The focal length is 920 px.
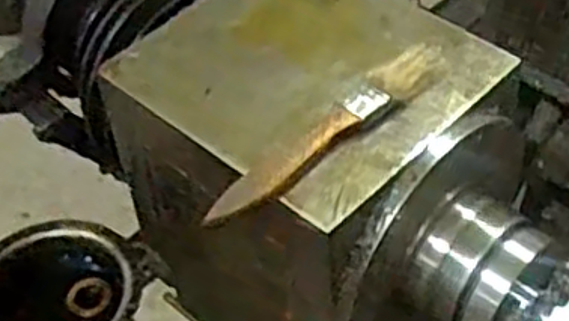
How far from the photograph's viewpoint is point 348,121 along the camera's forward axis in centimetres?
45.0

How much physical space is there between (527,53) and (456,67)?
22.9cm

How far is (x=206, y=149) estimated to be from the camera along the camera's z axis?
45.6cm

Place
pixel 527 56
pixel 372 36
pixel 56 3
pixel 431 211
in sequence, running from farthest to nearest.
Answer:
pixel 527 56
pixel 56 3
pixel 372 36
pixel 431 211

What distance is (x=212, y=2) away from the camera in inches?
21.05

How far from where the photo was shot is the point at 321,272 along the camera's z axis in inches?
17.34

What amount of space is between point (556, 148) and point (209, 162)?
0.364m

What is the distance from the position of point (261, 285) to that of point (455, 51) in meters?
0.169

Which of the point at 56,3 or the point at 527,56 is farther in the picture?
the point at 527,56

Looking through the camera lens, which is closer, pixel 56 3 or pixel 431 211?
pixel 431 211

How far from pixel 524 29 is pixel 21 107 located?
0.370 metres

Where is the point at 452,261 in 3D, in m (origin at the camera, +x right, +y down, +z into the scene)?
(0.084, 0.050, 0.456)

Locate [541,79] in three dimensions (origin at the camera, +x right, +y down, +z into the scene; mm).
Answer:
(198, -63, 697)

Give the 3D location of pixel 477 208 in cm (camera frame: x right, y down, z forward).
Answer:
(10.0, 2.5, 47.0)

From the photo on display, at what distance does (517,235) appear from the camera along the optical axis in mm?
465

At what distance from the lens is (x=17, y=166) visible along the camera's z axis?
123.9 centimetres

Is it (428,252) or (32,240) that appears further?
(32,240)

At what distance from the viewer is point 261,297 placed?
527 millimetres

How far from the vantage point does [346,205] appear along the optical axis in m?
0.423

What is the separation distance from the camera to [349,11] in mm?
520

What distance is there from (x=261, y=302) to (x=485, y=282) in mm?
140

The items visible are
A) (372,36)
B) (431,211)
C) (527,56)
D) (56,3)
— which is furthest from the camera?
(527,56)
